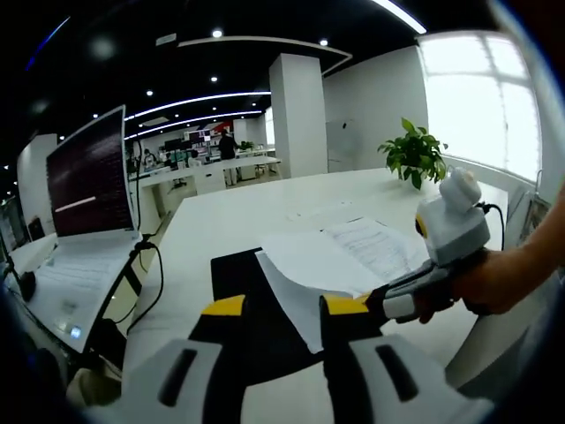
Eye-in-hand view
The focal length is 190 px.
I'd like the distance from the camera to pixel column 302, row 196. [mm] 835 millimetres
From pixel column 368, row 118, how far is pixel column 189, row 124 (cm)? 576.6 centimetres
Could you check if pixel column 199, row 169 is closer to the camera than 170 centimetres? no
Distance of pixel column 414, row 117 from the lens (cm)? 190.9 centimetres
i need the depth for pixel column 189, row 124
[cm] 545.2 centimetres
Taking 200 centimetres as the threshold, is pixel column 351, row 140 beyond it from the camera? yes
